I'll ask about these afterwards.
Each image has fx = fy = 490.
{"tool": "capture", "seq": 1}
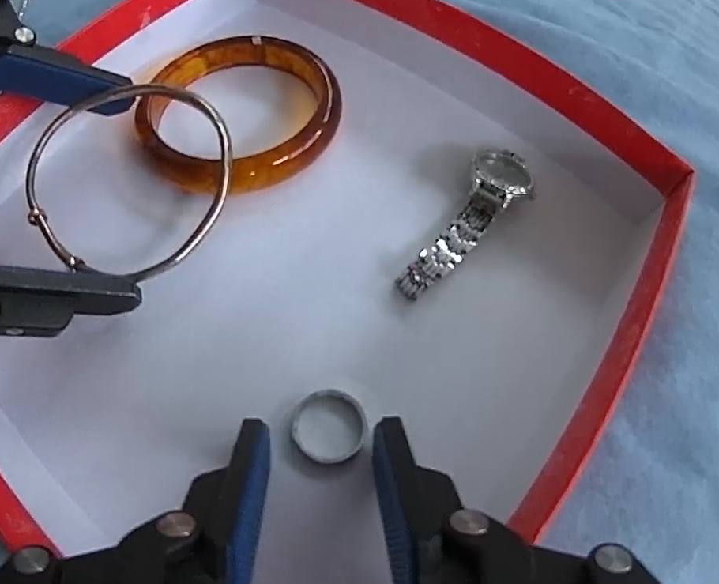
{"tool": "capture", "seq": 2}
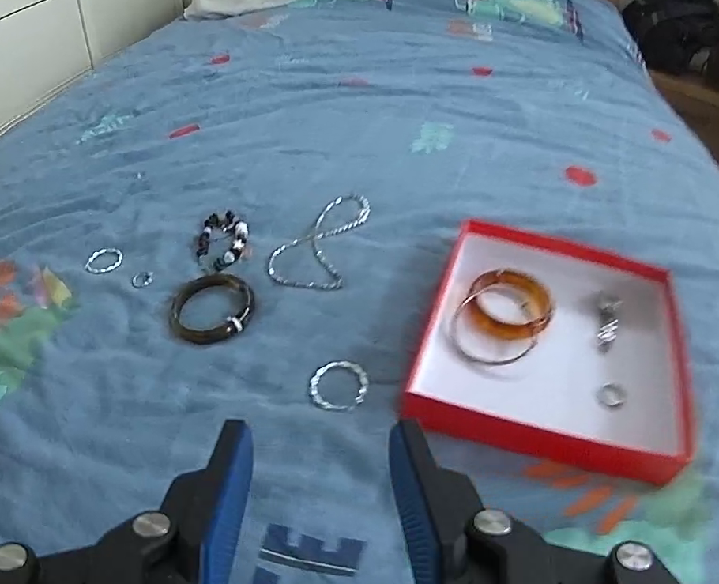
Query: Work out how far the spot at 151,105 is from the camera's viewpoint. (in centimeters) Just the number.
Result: 74.7
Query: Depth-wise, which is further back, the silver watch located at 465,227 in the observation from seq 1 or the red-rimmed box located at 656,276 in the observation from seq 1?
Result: silver watch
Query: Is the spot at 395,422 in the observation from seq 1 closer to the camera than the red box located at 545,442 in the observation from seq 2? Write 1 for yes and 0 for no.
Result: 1
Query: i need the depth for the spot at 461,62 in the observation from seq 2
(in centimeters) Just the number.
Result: 87.9
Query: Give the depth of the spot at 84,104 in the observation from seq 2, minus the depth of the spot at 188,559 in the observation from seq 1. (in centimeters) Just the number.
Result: 73.6
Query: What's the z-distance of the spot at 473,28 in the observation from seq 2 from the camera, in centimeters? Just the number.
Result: 109.4
